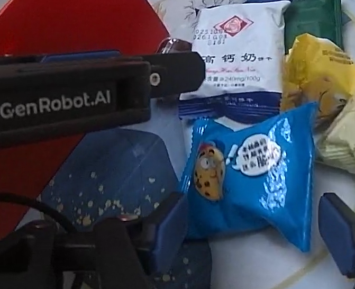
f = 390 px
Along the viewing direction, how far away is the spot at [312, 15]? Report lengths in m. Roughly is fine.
About 0.22 meters.
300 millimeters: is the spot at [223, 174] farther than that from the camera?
No.
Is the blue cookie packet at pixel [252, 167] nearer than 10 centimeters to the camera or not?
No.
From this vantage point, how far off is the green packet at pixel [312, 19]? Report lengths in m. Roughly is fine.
About 0.22 meters.
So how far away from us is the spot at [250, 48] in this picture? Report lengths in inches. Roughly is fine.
About 8 inches.
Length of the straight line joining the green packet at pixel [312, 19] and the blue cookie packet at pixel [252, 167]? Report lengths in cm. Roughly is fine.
About 11 centimeters.
